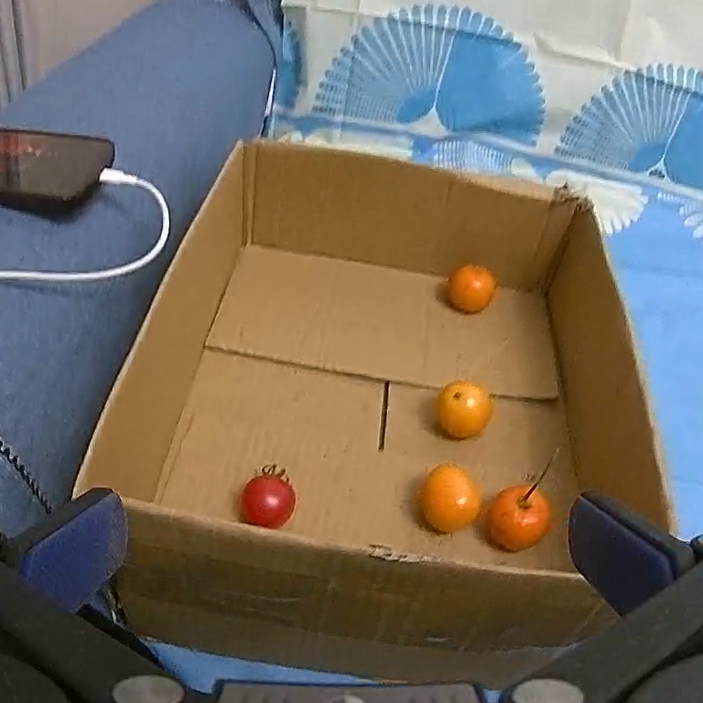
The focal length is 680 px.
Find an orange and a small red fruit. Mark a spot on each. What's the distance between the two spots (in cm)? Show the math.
Orange: at (449, 494), depth ≈ 38.0 cm
Small red fruit: at (266, 502), depth ≈ 36.8 cm
Gap across the image ≈ 10.3 cm
Depth gap = 38.0 − 36.8 = 1.2 cm
Straight-line distance = √(gap across the image² + depth gap²) = √(10.3² + 1.2²) = 10.4 cm
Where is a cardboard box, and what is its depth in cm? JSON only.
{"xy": [302, 337], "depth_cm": 50.1}
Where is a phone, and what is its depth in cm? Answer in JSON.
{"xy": [16, 167], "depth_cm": 37.3}
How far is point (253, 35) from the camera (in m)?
0.69
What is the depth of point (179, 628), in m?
0.33
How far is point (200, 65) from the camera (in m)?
0.59
